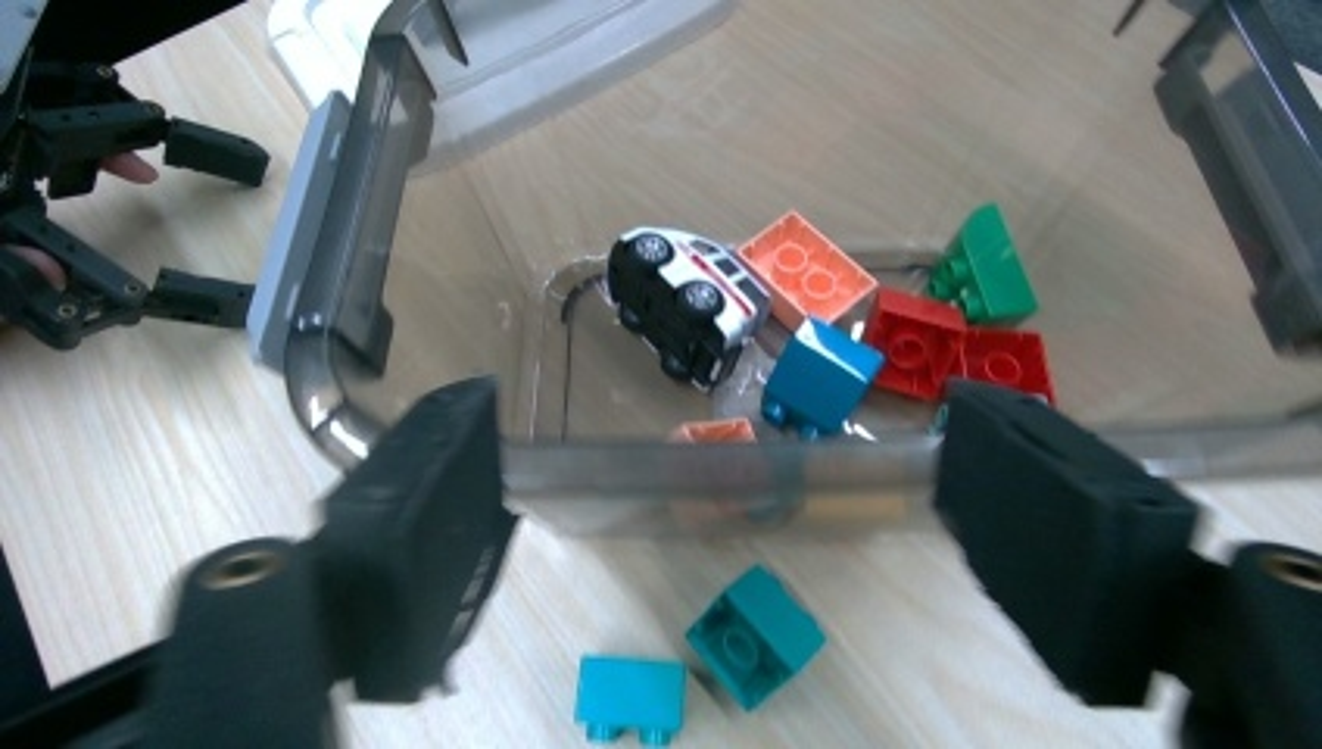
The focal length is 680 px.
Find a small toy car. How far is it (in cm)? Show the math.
Pixel: (690, 301)
Opposite edges: (629, 232), (738, 357)
Span in pixels = sqrt((738 - 629)**2 + (357 - 232)**2) = 166 px
Actual span ~ 6.2 cm
Distance = focal length * actual span / span in pixels = 680 * 6.2 / 166 = 25.4 cm
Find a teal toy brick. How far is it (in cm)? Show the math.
Pixel: (756, 638)
Opposite edges: (718, 596), (791, 677)
Span in pixels = sqrt((791 - 718)**2 + (677 - 596)**2) = 109 px
Actual span ~ 3.2 cm
Distance = focal length * actual span / span in pixels = 680 * 3.2 / 109 = 20.0 cm
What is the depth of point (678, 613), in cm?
24.0
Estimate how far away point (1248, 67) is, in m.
0.174
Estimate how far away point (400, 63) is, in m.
0.188
